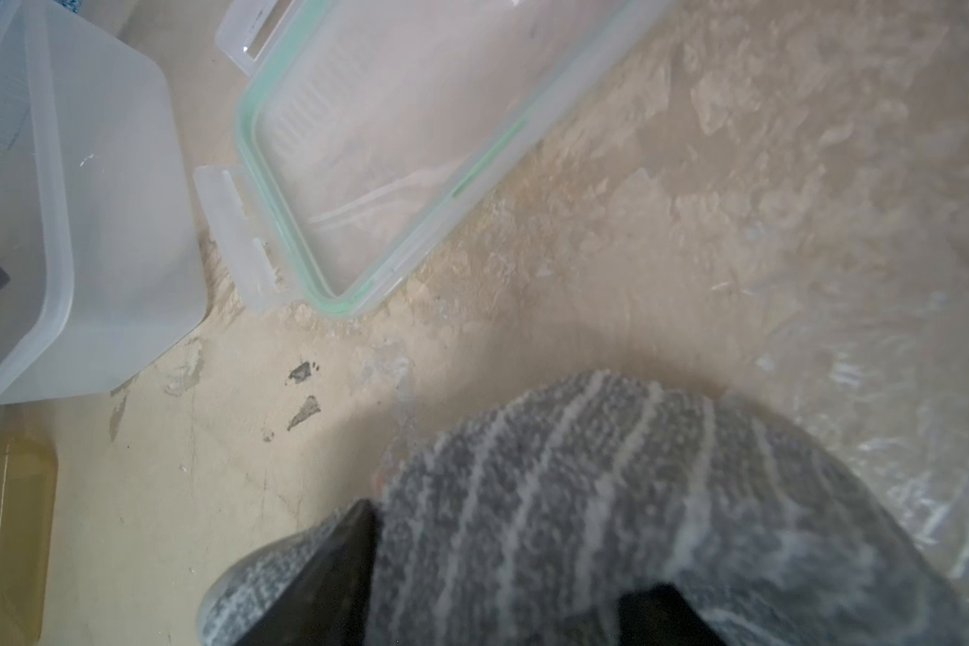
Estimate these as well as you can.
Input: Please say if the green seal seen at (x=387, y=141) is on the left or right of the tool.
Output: left
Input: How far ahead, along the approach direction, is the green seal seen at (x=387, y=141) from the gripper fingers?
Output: Looks like 0.118 m.
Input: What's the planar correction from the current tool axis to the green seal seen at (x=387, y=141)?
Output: Move the gripper 0.044 m left and 0.082 m up.
